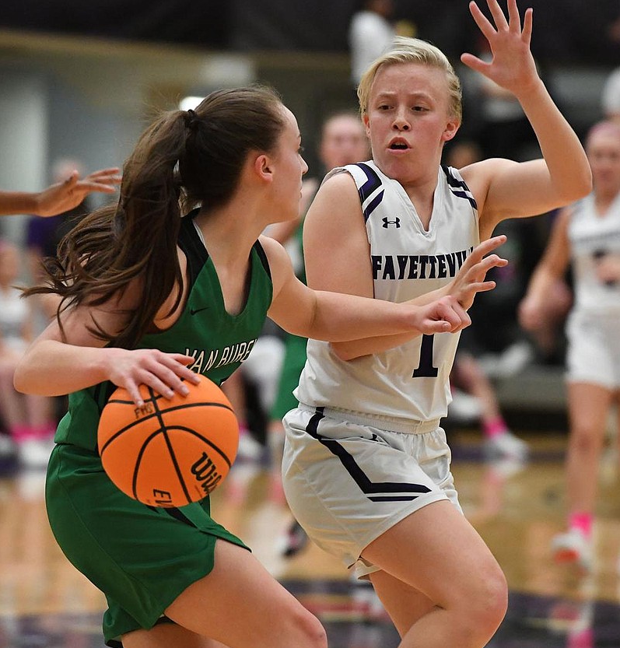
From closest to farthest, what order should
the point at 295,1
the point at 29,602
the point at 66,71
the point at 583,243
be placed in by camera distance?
the point at 29,602 → the point at 583,243 → the point at 295,1 → the point at 66,71

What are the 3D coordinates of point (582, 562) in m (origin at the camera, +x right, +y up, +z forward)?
(1.36, -1.19, 11.39)

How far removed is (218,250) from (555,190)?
1.22m

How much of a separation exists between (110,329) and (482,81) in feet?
58.6

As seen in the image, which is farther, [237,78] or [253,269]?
[237,78]

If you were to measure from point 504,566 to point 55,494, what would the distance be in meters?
6.35

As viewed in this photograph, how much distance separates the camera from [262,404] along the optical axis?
2000 cm

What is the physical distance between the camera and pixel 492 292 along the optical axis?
74.2 ft

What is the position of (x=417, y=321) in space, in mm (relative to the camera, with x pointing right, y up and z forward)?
(268, 6, 5672)

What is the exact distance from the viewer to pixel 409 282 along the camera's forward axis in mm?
6211

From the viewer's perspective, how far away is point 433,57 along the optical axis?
6.27 meters

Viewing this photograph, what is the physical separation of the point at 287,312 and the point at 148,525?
91cm

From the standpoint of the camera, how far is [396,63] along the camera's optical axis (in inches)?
246

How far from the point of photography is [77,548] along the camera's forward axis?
5.41 m

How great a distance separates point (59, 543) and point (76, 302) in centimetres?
71

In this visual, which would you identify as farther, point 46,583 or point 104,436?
point 46,583

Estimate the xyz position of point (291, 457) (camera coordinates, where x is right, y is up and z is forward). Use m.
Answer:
(-0.05, -0.37, 6.24)

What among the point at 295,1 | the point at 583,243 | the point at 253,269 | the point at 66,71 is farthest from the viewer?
the point at 66,71

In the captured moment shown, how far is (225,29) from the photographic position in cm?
2269

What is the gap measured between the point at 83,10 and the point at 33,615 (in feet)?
42.7

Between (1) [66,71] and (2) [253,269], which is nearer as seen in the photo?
(2) [253,269]

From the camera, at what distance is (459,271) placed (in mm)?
5766

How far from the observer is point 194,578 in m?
5.23
